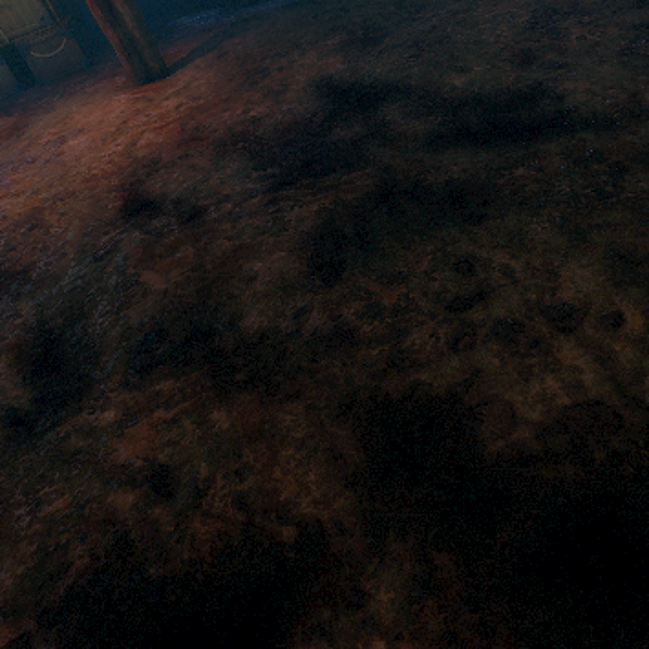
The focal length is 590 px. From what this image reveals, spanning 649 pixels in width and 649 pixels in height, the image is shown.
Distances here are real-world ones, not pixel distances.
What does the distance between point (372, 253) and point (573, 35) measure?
3.23 metres

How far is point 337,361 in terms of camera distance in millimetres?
3082

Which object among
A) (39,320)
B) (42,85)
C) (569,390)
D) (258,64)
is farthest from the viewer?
(42,85)

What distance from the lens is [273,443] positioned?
2.86m

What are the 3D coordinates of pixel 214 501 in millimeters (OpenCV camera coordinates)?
(-484, 782, 2761)

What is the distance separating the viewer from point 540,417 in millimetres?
2433

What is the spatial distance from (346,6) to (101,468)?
7688mm

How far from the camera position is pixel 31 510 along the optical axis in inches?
121

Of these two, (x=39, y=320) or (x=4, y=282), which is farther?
(x=4, y=282)

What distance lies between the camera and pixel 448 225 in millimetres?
3612

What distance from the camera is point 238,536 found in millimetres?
2605

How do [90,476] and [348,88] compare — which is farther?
[348,88]

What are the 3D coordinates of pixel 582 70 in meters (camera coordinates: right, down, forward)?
(2.11, -2.08, 4.47)

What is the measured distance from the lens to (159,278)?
417 centimetres

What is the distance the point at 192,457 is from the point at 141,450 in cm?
33

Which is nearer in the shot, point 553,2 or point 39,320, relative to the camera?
point 39,320

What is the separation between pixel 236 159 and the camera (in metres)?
5.49

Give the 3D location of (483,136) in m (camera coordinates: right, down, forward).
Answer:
(1.25, -1.48, 4.37)

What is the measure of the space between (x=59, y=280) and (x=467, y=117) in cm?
355

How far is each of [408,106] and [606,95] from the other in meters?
1.68

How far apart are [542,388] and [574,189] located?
157 centimetres

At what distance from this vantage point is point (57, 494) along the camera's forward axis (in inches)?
122

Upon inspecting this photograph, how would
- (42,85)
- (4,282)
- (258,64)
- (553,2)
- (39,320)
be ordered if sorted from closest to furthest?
(39,320) < (4,282) < (553,2) < (258,64) < (42,85)
